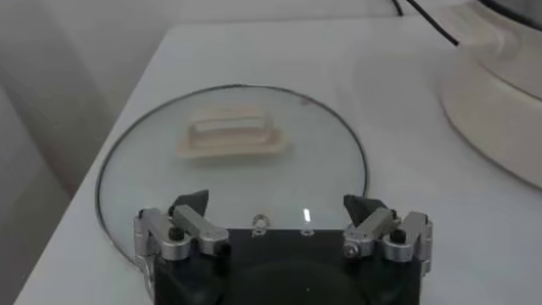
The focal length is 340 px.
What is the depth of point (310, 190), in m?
0.332
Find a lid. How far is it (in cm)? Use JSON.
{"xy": [290, 176], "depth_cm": 34.6}
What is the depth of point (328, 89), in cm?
47.3
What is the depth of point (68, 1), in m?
0.636
